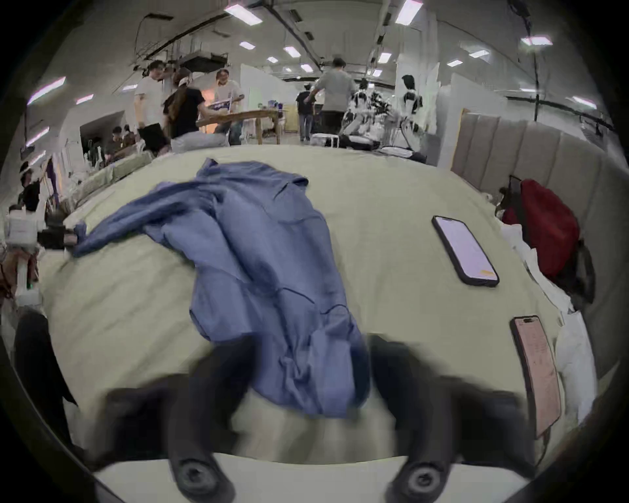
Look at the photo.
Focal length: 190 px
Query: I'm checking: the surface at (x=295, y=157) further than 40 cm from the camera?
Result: yes
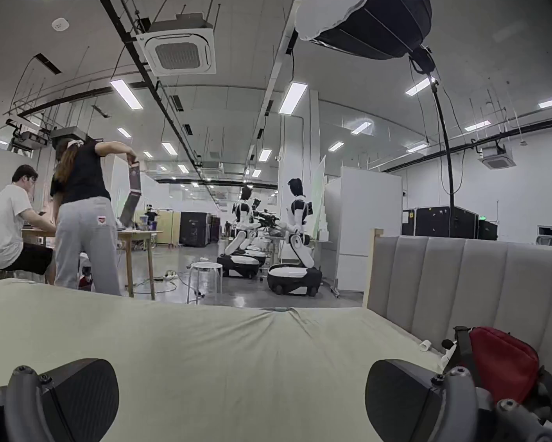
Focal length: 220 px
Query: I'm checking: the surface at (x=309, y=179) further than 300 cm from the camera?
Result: yes
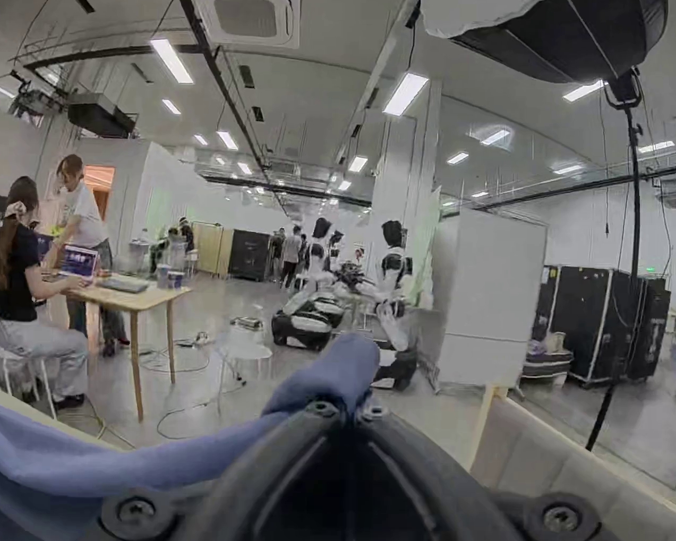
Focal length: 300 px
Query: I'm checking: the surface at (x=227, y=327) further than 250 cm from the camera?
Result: yes
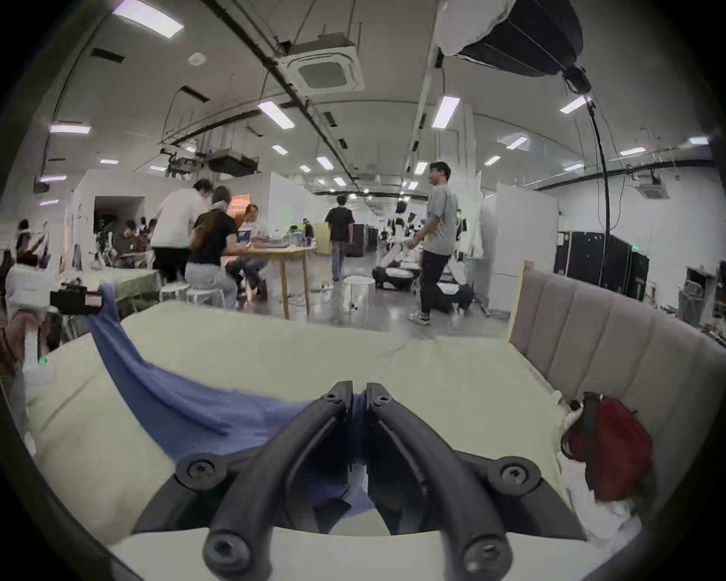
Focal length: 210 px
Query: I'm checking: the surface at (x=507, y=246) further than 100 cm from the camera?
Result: yes
